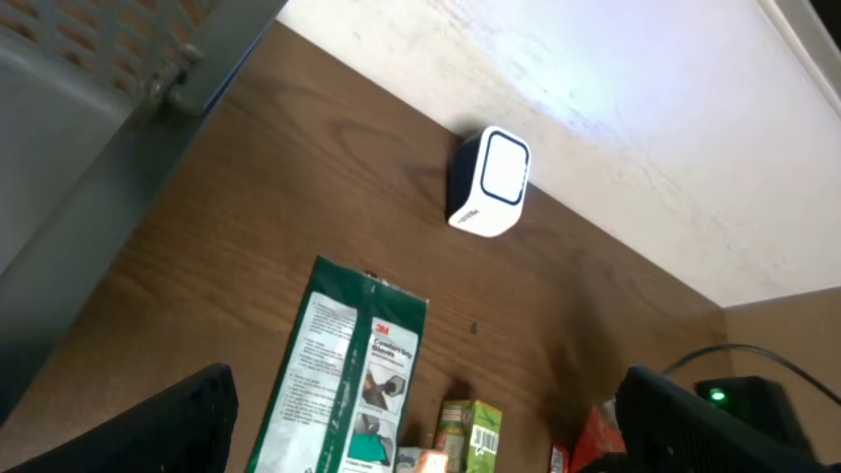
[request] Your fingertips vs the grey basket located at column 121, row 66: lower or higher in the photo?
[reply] lower
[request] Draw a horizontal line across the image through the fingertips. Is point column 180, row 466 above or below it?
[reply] below
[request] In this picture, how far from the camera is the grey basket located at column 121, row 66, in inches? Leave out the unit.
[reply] 12.5
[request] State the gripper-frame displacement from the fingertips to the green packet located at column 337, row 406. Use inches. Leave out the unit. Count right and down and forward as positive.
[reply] -3.1, 9.4, 8.3
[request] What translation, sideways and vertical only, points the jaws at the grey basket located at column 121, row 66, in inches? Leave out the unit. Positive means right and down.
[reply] -9.0, -1.9
